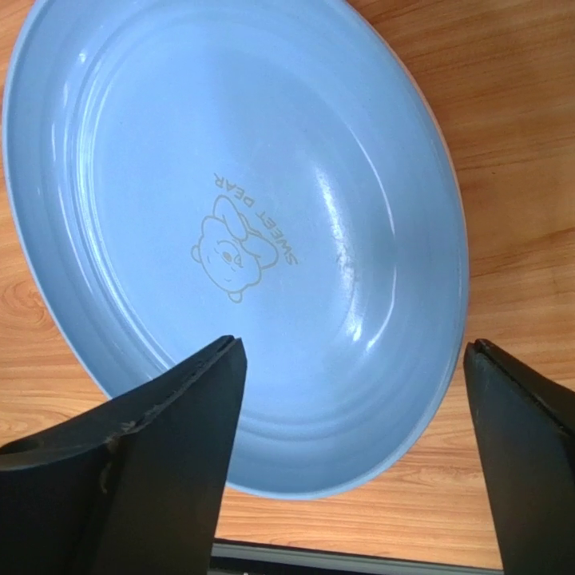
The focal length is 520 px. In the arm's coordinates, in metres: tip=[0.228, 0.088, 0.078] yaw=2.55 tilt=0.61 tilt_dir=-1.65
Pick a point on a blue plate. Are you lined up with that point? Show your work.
Blue plate: at (232, 216)
Where the gripper would land if lowered straight down: (384, 300)
Gap right in the picture ~ -0.061 m
Gap up in the picture ~ 0.025 m
Picture right, in the arm's axes = (cos(yaw), sin(yaw)) = (cos(2.55), sin(2.55)) = (-0.830, 0.558)
Picture up, in the arm's axes = (-sin(yaw), cos(yaw)) = (-0.558, -0.830)
Move = gap right * picture right + gap up * picture up = -0.061 * (-0.830, 0.558) + 0.025 * (-0.558, -0.830) = (0.037, -0.055) m
Target = tip + move = (0.228, 0.088) + (0.037, -0.055) = (0.265, 0.033) m
Length of the move = sqrt(0.037**2 + (-0.055)**2) = 0.066 m
Lined up (within 0.02 m)? 0.066 >= 0.02, so no
